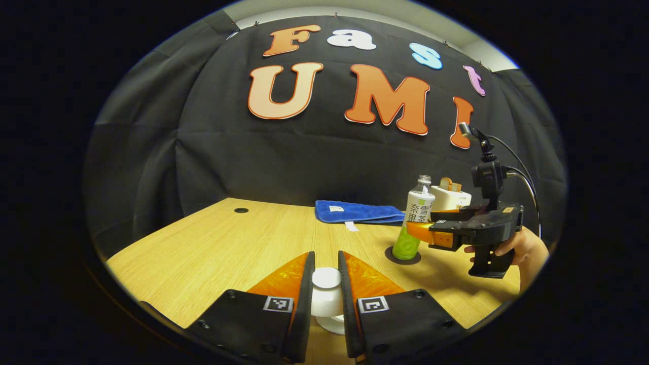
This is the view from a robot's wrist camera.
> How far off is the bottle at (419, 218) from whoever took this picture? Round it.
The depth is 28 cm.
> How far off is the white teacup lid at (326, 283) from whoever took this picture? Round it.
The depth is 10 cm.
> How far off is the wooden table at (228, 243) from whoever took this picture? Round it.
The depth is 31 cm.
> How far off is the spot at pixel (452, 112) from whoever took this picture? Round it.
The depth is 49 cm.
